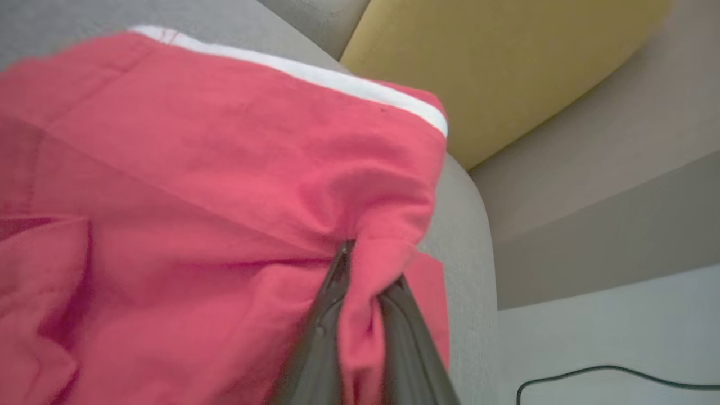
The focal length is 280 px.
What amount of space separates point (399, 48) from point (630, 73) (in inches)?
12.97

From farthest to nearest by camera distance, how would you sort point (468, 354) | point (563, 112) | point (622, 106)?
1. point (563, 112)
2. point (622, 106)
3. point (468, 354)

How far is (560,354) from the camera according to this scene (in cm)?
50.2

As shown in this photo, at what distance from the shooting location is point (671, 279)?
41.4cm

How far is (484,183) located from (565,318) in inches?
11.96

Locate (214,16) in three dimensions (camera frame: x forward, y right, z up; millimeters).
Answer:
(261, -141, 202)

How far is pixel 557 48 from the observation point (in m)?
0.330

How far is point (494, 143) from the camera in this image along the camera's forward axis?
0.453 metres

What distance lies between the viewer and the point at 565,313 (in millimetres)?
526

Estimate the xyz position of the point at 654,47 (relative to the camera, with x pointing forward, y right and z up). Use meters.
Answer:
(0.356, 0.407, 0.246)

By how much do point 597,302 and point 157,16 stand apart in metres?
0.726

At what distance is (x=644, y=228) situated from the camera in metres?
0.338

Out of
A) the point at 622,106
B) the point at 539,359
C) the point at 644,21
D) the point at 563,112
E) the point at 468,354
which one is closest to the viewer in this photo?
the point at 468,354

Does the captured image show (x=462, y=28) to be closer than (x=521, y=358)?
Yes

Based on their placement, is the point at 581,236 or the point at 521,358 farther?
the point at 521,358

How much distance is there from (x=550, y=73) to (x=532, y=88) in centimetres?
2.5

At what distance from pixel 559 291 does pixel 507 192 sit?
0.218m

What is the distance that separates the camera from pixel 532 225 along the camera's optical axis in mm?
397

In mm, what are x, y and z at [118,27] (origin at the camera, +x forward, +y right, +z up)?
(188, -174, 142)

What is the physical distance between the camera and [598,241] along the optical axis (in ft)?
1.209

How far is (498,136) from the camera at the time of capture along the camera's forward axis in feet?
1.444

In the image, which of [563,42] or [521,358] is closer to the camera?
[563,42]

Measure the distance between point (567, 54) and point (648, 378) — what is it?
48.1 cm
